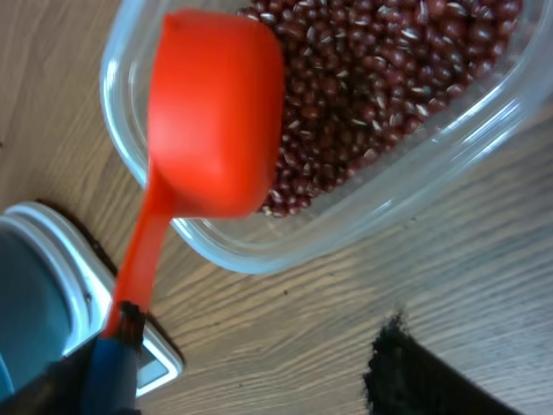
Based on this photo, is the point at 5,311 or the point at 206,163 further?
the point at 5,311

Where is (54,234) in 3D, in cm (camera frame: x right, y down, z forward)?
(-19.1, 2.3, 31.2)

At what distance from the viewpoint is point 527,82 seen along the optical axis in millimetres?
95

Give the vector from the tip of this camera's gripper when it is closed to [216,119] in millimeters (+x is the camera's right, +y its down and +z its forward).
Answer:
(-14, -61, 19)

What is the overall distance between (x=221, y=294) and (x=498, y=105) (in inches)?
8.71

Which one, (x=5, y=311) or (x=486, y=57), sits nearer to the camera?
(x=486, y=57)

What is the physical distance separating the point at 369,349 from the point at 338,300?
0.036 m

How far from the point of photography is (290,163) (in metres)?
0.169

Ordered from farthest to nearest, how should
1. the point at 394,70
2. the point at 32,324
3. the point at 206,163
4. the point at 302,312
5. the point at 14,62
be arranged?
the point at 14,62 → the point at 32,324 → the point at 302,312 → the point at 394,70 → the point at 206,163

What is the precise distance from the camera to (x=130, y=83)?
0.154 m

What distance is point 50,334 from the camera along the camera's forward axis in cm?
29.0

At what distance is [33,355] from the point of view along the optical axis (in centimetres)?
27.4

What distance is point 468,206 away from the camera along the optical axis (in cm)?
17.7

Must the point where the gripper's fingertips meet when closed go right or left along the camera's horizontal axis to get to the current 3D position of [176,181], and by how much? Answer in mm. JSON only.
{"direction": "left", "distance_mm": 27}

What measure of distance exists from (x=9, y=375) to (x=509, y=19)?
34.4 cm

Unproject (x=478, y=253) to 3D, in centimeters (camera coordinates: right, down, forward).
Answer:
(9.6, 2.2, 18.2)

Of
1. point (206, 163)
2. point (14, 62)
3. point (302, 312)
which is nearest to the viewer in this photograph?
point (206, 163)

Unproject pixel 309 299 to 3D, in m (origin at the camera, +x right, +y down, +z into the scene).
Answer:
(0.021, 0.058, 0.239)

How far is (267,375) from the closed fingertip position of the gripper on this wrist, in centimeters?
20.8

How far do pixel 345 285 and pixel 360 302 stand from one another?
0.013m

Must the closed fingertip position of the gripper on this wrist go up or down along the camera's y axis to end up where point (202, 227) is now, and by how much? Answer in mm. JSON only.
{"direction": "up", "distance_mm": 26}

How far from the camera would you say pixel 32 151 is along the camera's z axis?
0.329 metres

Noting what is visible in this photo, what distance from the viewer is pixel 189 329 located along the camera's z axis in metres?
0.308

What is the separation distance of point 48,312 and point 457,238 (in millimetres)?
297

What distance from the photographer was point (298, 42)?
0.519ft

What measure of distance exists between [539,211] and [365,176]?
0.078 meters
